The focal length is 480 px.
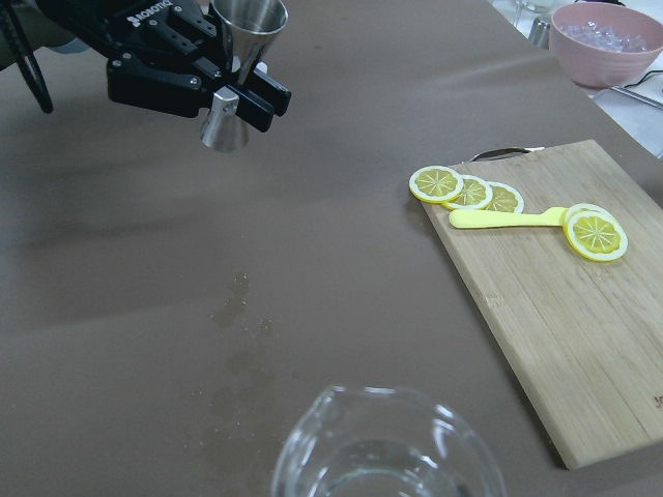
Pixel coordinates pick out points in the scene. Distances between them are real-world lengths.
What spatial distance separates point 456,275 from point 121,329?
1.047ft

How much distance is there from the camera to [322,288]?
46.4 cm

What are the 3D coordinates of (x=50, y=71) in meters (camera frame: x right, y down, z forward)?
(-0.426, -0.264, 0.719)

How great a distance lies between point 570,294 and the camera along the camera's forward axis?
438 millimetres

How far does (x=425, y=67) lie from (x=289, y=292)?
1.488 feet

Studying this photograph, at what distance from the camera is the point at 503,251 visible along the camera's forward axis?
1.546 ft

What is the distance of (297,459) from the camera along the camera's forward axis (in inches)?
14.18

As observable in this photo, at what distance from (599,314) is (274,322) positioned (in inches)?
11.45

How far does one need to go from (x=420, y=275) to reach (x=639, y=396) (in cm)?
20.4

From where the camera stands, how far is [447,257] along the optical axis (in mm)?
489

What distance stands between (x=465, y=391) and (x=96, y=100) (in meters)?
0.611

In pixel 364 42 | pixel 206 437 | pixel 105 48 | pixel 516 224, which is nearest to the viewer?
pixel 105 48

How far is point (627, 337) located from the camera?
41.0 centimetres

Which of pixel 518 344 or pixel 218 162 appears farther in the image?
pixel 218 162

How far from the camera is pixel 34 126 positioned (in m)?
0.630

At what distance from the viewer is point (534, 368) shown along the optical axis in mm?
392

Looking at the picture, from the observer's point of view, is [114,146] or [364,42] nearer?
[114,146]

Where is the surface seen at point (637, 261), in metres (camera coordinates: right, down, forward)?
(0.295, 0.014, 0.462)

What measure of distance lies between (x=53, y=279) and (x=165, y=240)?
0.363ft

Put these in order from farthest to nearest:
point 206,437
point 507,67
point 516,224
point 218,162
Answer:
1. point 507,67
2. point 218,162
3. point 516,224
4. point 206,437

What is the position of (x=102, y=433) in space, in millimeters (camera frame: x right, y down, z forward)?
(-180, 146, 374)

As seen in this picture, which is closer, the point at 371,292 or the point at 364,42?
the point at 371,292

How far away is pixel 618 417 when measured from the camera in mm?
364
